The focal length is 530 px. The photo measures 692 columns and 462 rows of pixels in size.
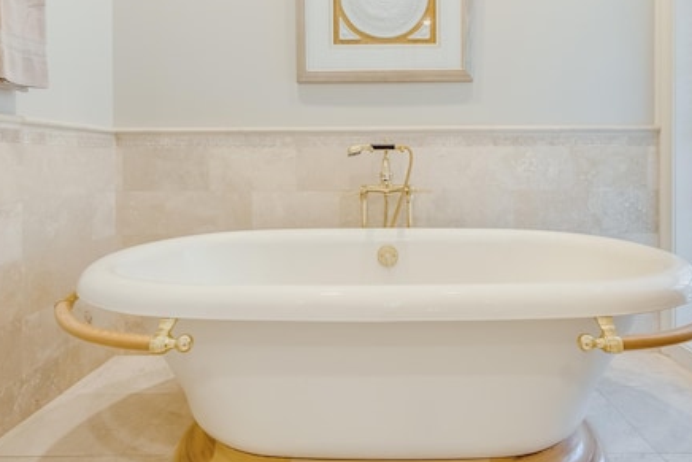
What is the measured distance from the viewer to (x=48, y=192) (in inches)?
73.6

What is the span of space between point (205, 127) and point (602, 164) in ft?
5.41

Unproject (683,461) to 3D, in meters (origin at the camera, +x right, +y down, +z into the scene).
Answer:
(0.90, 0.61, 1.34)

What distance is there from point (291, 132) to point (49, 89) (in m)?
0.84

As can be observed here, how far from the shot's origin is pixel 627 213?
2.15m

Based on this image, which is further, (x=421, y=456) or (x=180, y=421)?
(x=180, y=421)

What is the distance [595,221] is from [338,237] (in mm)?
1092

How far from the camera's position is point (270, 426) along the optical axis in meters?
1.20

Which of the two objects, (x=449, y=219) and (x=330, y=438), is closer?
(x=330, y=438)

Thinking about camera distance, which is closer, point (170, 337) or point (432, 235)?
point (170, 337)

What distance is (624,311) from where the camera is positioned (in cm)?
97

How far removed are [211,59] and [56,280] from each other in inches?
41.0

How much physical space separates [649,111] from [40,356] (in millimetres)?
2459

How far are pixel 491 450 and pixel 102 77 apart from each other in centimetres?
200

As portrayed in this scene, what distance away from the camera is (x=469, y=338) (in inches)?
42.4

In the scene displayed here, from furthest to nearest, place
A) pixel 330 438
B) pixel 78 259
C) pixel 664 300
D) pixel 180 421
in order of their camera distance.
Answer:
1. pixel 78 259
2. pixel 180 421
3. pixel 330 438
4. pixel 664 300

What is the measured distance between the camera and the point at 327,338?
1.10 metres

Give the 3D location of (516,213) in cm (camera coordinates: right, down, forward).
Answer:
(71, -7, 217)

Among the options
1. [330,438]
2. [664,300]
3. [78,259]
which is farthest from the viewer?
[78,259]

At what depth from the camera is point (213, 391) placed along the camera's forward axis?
120 cm

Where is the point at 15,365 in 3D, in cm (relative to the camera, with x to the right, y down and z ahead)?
(-100, 41, 170)

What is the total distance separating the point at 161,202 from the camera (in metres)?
2.27

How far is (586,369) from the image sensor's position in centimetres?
112
